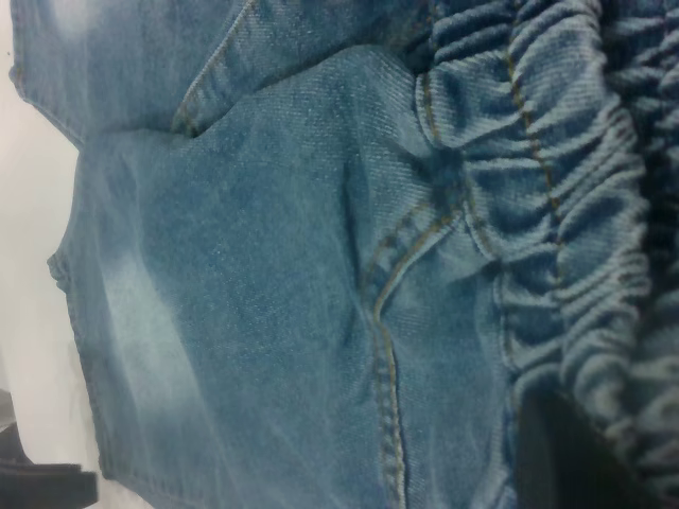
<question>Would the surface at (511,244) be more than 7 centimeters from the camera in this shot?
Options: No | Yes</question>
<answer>Yes</answer>
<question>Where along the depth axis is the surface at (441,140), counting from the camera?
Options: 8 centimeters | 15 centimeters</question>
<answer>15 centimeters</answer>
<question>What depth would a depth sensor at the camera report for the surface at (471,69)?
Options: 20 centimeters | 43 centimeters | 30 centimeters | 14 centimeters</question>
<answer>14 centimeters</answer>
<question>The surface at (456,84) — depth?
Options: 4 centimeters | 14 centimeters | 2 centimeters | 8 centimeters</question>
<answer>14 centimeters</answer>
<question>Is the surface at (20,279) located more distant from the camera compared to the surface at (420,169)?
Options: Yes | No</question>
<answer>Yes</answer>
